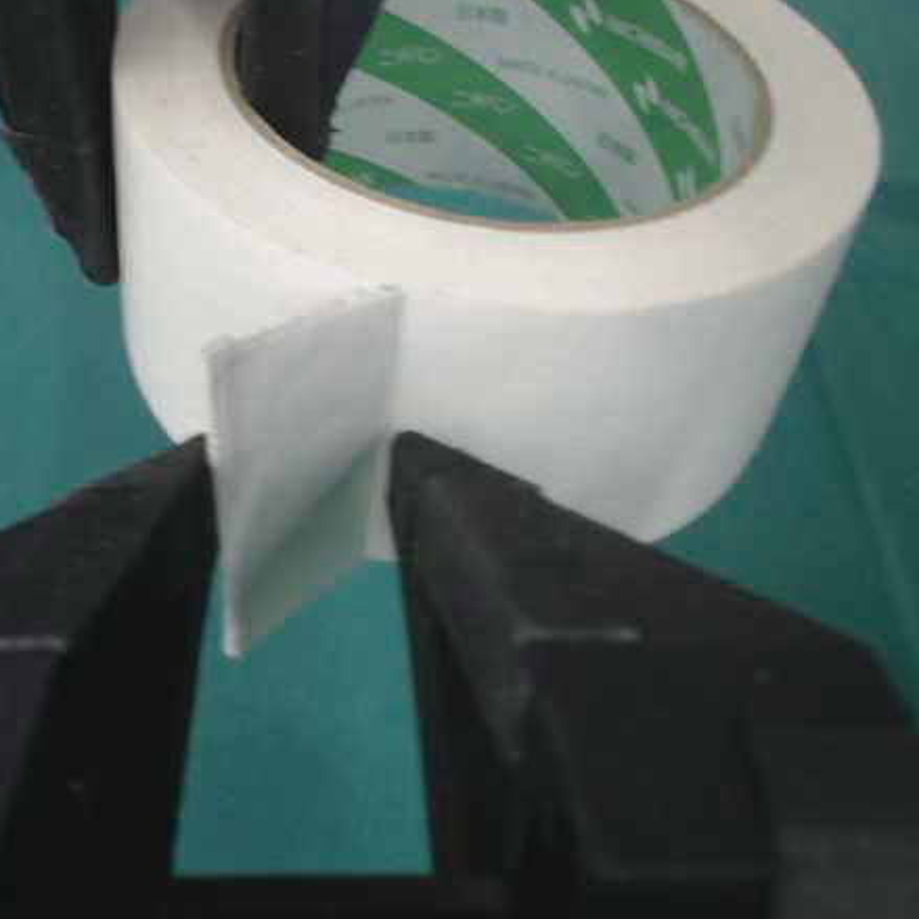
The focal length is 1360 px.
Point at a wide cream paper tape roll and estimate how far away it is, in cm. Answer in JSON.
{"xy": [614, 91], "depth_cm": 24.4}
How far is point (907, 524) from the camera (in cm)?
36.1
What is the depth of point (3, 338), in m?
0.396
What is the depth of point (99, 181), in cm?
20.4
